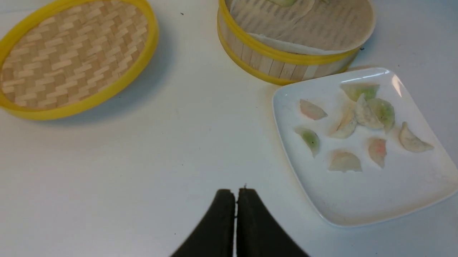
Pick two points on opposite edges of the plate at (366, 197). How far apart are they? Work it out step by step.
Real size ~ 23.9 cm
Edge pixels: (338, 74), (393, 218)
Size in the image = sqrt((393 - 338)**2 + (218 - 74)**2) = 154 px
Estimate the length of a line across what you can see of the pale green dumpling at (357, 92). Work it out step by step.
Real size ~ 5.4 cm
Edge pixels: (345, 92), (377, 92)
Size in the image = 377 - 345 = 32 px
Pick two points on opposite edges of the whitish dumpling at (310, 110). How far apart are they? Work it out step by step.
Real size ~ 4.3 cm
Edge pixels: (300, 105), (324, 117)
Size in the image = sqrt((324 - 300)**2 + (117 - 105)**2) = 27 px
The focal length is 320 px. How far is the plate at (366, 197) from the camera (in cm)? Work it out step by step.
Depth = focal length * real size / size in the image = 320 * 23.9 / 154 = 49.7 cm
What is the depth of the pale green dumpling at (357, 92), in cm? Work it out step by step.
Depth = focal length * real size / size in the image = 320 * 5.4 / 32 = 54.0 cm
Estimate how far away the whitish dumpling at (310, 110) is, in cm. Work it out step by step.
Depth = focal length * real size / size in the image = 320 * 4.3 / 27 = 51.0 cm
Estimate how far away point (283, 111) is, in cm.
51.1
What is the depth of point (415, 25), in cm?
64.4
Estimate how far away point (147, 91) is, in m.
0.51
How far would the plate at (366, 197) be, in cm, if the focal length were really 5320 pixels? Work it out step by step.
Depth = focal length * real size / size in the image = 5320 * 23.9 / 154 = 825.6 cm
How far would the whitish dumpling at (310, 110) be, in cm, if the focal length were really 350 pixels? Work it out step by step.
Depth = focal length * real size / size in the image = 350 * 4.3 / 27 = 55.7 cm
